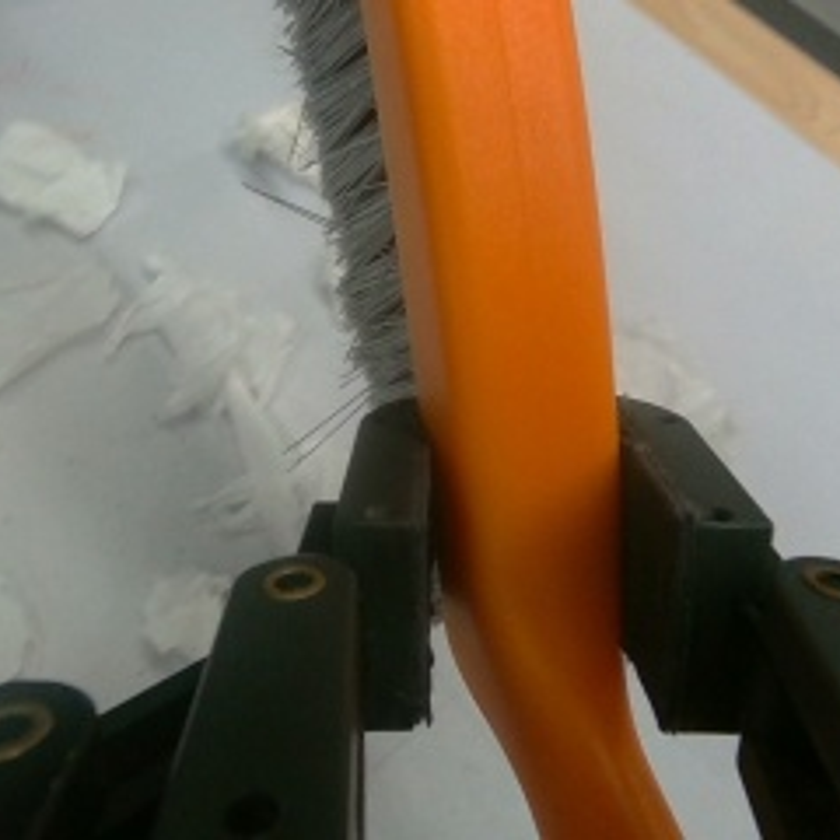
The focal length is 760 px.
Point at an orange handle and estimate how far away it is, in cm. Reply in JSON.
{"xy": [516, 351], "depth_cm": 8.5}
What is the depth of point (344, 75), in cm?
10.9
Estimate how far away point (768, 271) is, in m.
0.31
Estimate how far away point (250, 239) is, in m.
0.27
